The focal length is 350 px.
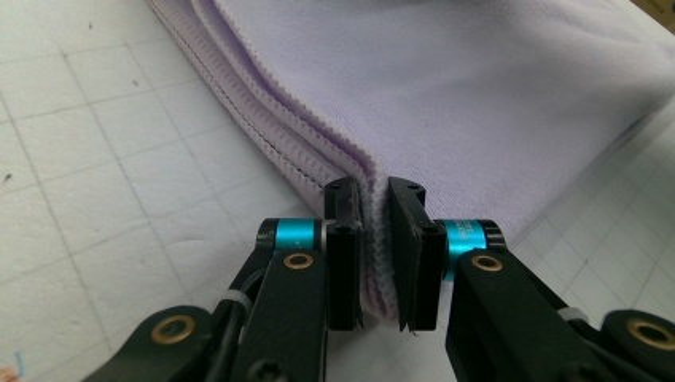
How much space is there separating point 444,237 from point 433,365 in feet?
0.172

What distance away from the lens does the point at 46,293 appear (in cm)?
8.2

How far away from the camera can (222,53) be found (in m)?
0.118

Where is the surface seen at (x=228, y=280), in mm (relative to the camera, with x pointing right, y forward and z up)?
(-31, 97, -25)

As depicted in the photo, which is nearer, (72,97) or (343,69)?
(72,97)

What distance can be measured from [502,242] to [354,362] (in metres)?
0.052

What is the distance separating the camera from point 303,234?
0.077 m

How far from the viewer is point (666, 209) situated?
18.7 cm

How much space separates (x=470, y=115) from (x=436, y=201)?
0.067 meters

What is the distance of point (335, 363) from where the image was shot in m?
0.095

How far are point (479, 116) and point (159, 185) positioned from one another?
14.1 cm

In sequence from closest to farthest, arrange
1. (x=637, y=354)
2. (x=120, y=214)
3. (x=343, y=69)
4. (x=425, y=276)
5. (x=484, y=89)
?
1. (x=637, y=354)
2. (x=425, y=276)
3. (x=120, y=214)
4. (x=343, y=69)
5. (x=484, y=89)

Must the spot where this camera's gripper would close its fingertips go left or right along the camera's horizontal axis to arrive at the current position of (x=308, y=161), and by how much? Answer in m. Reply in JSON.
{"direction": "left", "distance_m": 0.018}

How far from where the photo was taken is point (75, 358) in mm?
78

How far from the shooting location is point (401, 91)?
15.9cm

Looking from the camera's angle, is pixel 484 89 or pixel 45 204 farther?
pixel 484 89

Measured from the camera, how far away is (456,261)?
0.251ft

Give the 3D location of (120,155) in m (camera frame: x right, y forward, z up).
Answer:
(-0.067, 0.106, 0.011)

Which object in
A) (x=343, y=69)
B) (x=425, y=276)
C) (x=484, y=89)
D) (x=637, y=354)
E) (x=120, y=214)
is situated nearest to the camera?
(x=637, y=354)

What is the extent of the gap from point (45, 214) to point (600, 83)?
0.281m

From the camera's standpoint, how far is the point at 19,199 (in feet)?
0.297

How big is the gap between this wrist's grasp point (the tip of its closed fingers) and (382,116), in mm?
47

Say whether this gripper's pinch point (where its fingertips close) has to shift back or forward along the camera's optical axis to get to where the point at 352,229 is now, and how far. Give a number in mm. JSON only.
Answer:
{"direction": "back", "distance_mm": 40}

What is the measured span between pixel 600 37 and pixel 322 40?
0.222 m

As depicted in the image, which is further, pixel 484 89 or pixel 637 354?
pixel 484 89

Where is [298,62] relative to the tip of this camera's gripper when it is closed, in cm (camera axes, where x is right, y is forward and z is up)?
(-2.6, 3.2, 6.2)

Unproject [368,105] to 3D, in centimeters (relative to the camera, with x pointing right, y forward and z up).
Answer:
(1.3, 14.2, 3.5)
